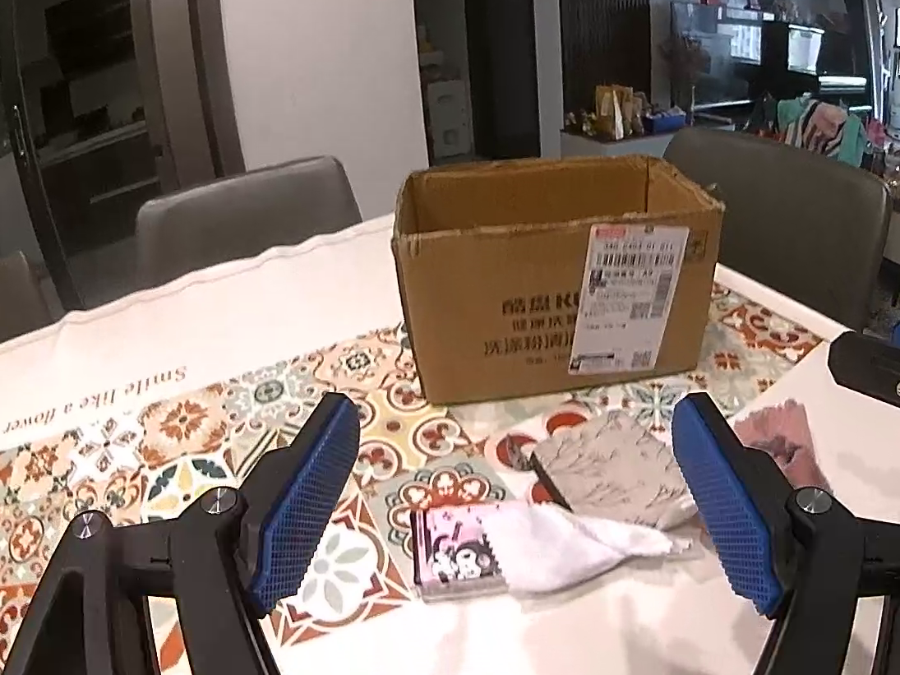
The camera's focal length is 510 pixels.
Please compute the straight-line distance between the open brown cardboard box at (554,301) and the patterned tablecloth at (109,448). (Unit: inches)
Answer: approx 16.7 in
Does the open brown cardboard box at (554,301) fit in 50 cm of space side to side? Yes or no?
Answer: Yes.
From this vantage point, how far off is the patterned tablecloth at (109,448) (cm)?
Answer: Its depth is about 33.2 cm.
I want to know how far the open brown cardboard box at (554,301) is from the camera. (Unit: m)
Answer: 0.356 m.
